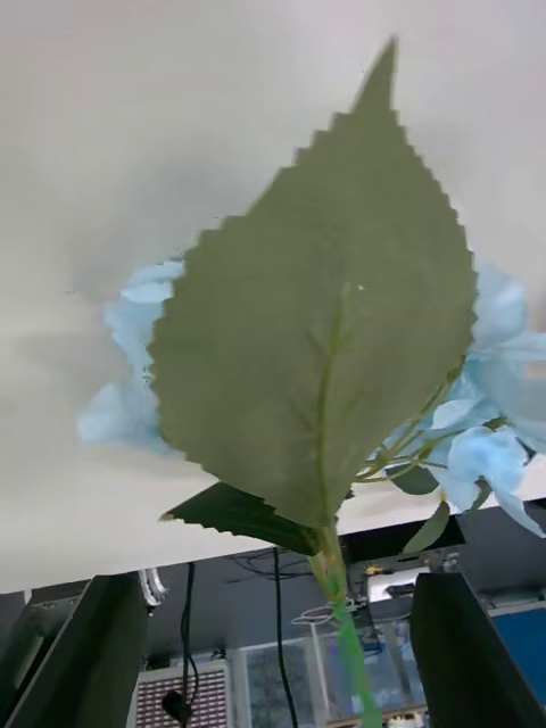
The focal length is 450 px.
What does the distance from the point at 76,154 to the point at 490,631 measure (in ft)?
0.507

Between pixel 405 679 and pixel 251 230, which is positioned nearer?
pixel 251 230

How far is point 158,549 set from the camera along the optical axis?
34.4 centimetres

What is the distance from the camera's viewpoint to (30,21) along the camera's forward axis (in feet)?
0.335

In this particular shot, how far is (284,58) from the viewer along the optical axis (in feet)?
0.372

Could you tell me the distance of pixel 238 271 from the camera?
88mm

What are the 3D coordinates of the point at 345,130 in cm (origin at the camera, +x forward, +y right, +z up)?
(7.4, 1.3, 3.9)

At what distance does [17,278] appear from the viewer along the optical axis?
152mm

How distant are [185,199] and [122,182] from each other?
0.019 metres

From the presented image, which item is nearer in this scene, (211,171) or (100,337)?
(211,171)

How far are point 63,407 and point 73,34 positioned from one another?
0.487 feet

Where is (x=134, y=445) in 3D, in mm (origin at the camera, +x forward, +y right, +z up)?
(234, -69, -42)

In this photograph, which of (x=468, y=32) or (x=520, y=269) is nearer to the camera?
(x=468, y=32)

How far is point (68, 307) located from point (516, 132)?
0.160 metres

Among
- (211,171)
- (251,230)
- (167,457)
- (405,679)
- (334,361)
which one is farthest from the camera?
(405,679)

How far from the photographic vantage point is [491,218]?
157mm

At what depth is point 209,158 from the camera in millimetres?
130

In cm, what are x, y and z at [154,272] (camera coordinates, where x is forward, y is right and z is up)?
(15.7, -4.0, 3.3)

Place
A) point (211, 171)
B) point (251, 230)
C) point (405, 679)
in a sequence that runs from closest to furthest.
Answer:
1. point (251, 230)
2. point (211, 171)
3. point (405, 679)

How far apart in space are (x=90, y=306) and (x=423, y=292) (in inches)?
4.69

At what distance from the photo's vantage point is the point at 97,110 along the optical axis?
0.385ft

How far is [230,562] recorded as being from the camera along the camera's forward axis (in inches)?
91.65

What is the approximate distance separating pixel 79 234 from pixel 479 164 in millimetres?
130
